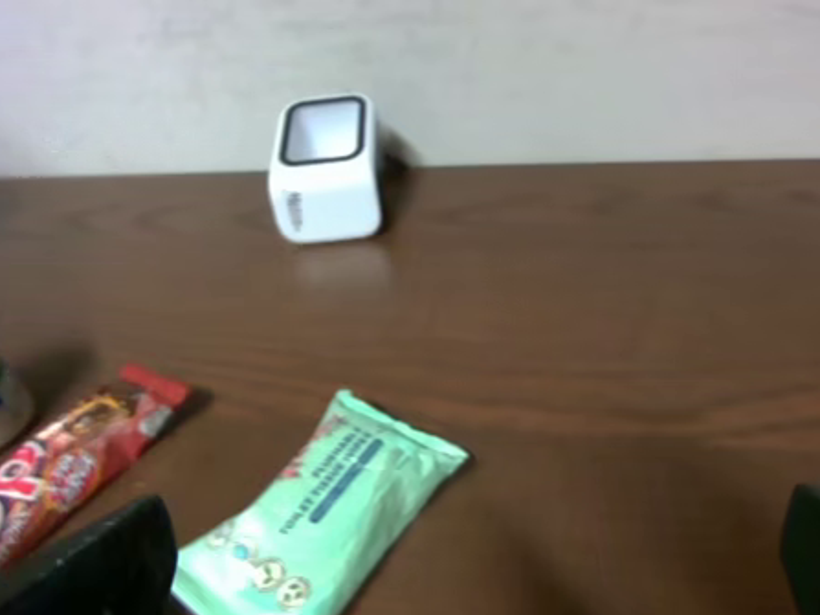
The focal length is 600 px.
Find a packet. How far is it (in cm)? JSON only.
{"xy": [94, 441], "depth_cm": 31.8}
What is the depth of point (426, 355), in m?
0.381
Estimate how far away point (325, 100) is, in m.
0.521
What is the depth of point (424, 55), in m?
0.543
